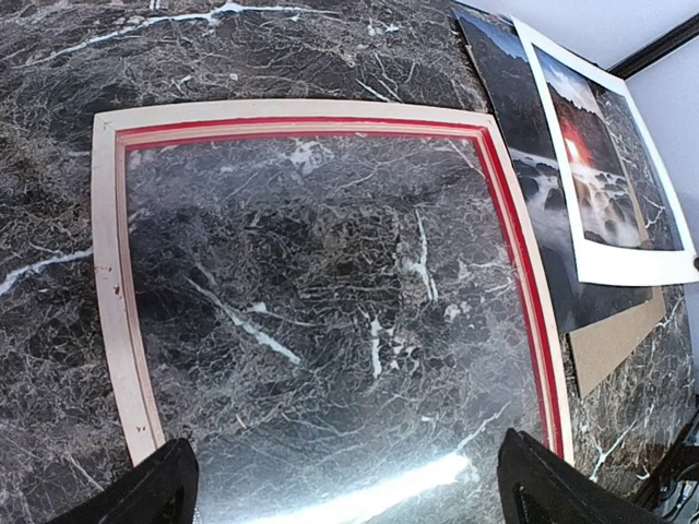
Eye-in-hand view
How much distance separates the camera from the spot at (630, 431)? -> 35.1 centimetres
Please tell me whether the spot at (342, 50) or the spot at (227, 127) is farther from the camera. -> the spot at (342, 50)
i need the depth for the spot at (566, 349) -> 32.2 centimetres
